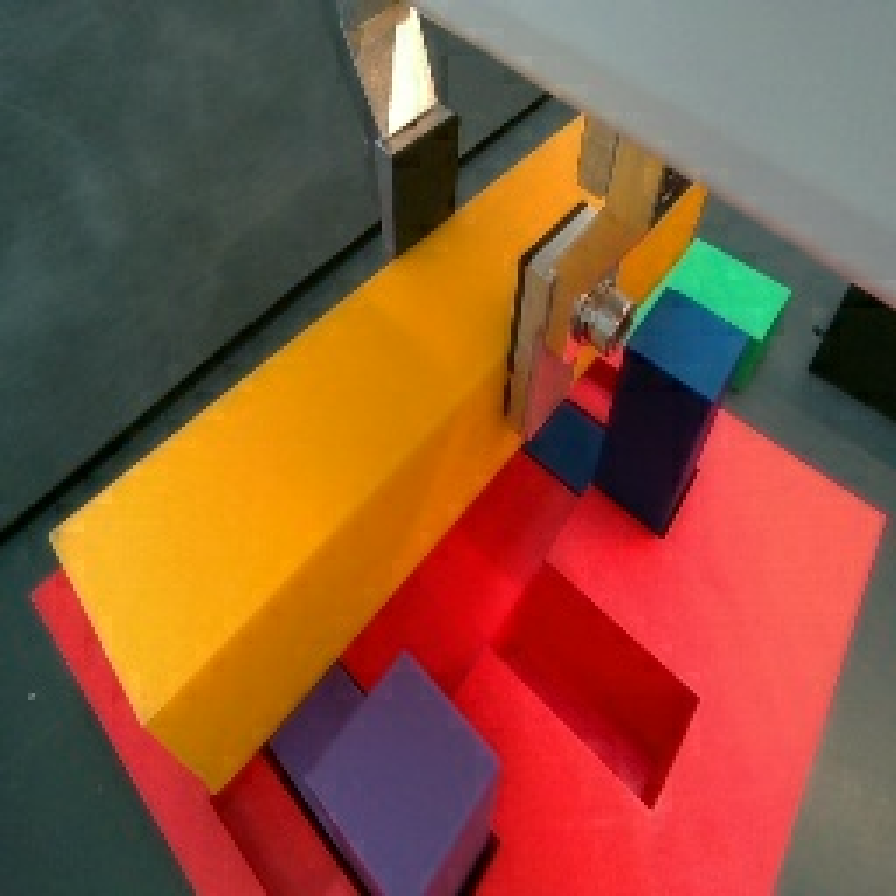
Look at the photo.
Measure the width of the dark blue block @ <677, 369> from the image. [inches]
approximately 1.2 inches
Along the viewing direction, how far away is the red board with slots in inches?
approximately 7.8 inches
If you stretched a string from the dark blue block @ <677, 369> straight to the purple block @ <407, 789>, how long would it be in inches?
approximately 4.9 inches
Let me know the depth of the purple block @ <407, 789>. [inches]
approximately 4.5 inches
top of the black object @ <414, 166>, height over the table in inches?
approximately 6.6 inches
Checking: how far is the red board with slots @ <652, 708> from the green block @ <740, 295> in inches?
approximately 8.0 inches
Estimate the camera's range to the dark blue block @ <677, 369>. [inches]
approximately 6.8 inches
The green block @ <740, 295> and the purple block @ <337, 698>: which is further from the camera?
the green block
